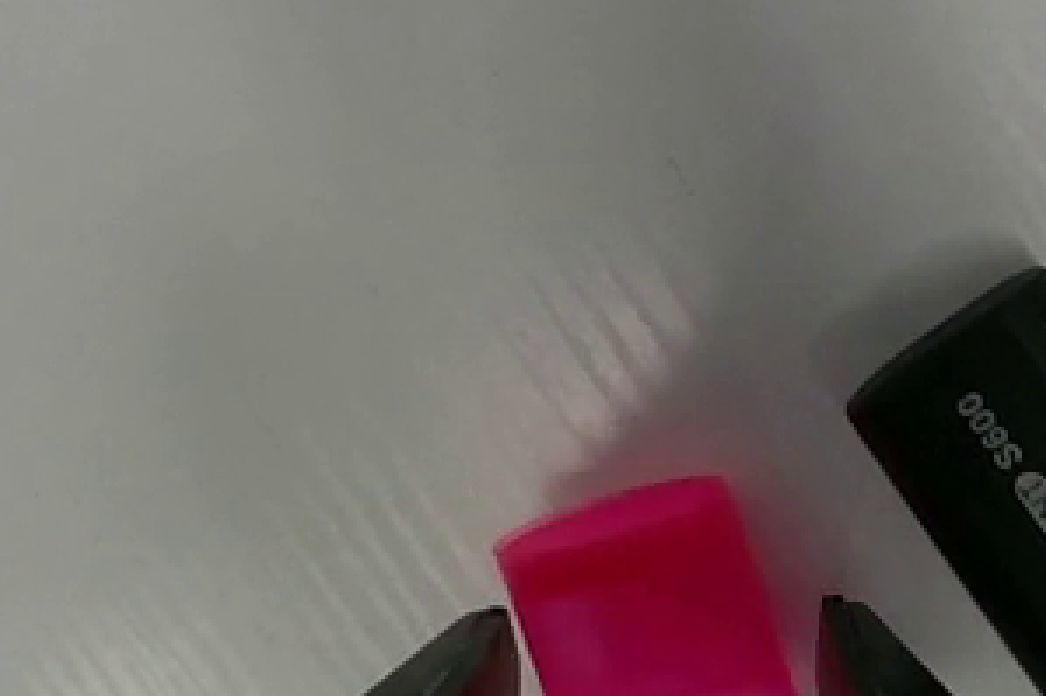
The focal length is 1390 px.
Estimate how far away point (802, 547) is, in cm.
14.9
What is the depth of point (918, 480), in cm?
13.2
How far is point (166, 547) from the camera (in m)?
0.171
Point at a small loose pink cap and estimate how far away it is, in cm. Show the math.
Position in the image: (645, 634)
Edges: (541, 685), (776, 606)
Size in the image = sqrt((776 - 541)^2 + (685 - 606)^2) = 248 px
Physical size ≈ 2.5 cm
Depth = focal length * physical size / size in the image = 1390 * 2.5 / 248 = 14.0 cm
